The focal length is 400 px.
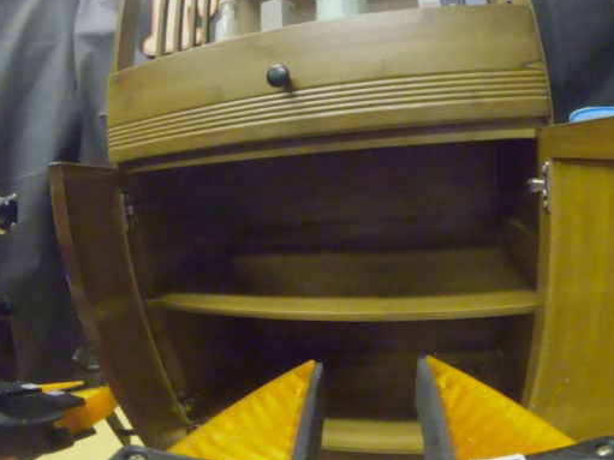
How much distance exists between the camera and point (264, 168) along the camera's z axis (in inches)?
29.57

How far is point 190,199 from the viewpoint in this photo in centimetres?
61.6

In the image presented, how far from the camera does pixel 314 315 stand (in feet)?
1.426

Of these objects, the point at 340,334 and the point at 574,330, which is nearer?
the point at 574,330

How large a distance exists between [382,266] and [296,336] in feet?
1.104

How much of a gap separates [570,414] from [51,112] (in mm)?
1069

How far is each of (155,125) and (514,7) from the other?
41.1 centimetres

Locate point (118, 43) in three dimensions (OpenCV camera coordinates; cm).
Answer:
(-27.1, -27.9, 43.4)

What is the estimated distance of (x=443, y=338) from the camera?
0.711m

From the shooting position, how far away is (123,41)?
441 millimetres

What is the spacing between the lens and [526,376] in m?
0.358

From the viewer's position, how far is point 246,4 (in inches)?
29.16

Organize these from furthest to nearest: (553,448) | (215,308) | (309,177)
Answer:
(309,177) > (215,308) > (553,448)

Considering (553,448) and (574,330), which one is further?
(574,330)

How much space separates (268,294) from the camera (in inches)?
20.04

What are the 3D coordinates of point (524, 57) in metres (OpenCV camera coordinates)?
(0.196, -0.180, 0.283)

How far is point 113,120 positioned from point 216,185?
291mm

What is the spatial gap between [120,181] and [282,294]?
0.867 feet

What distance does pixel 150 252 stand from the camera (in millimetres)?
508

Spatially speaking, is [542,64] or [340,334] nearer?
[542,64]

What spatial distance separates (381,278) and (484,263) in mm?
150

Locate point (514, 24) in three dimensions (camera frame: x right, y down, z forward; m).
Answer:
(0.191, -0.221, 0.282)

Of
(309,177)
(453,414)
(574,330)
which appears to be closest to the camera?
(453,414)
